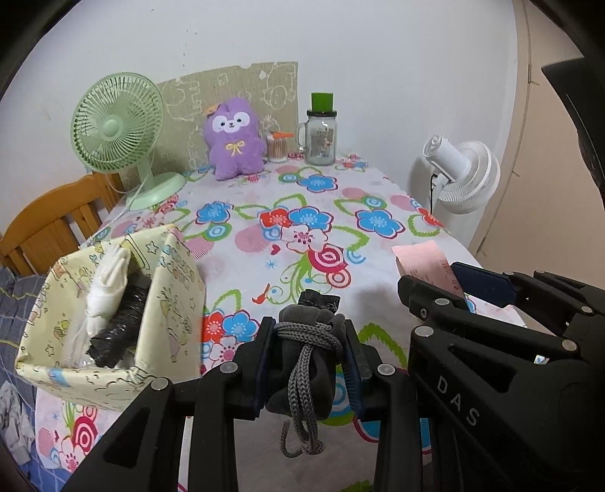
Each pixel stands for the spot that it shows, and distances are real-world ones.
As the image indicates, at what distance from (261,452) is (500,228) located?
1373 mm

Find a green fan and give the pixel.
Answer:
(117,129)

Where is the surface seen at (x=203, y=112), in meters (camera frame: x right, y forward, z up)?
(-0.270, 0.482, 0.407)

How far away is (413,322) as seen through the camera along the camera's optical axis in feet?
0.749

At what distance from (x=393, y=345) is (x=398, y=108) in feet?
2.438

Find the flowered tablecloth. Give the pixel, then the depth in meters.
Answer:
(287, 227), 0.354 meters

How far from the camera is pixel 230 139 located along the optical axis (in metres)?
0.457

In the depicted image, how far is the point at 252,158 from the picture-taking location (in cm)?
49.0

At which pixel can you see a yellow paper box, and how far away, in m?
(114, 333), 0.149 m

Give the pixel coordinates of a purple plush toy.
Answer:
(235, 140)

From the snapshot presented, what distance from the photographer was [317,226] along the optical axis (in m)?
0.352

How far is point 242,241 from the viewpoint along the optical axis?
1.083ft

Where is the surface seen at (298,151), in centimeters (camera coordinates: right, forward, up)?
(-1.8, 63.5, 33.8)

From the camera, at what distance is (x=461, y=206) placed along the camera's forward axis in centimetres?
61.6

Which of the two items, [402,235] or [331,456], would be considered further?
[402,235]

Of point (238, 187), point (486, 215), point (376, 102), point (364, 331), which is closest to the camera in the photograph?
point (364, 331)

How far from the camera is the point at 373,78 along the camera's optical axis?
51.3cm

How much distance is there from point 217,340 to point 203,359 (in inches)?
0.98

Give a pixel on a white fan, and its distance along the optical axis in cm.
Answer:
(465, 173), 58.8 cm

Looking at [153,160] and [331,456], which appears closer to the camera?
[331,456]

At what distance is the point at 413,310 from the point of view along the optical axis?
0.375 feet

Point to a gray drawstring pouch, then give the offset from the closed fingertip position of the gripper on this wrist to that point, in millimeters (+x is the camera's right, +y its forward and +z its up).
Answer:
(302, 363), offset (-1, -48, -3)
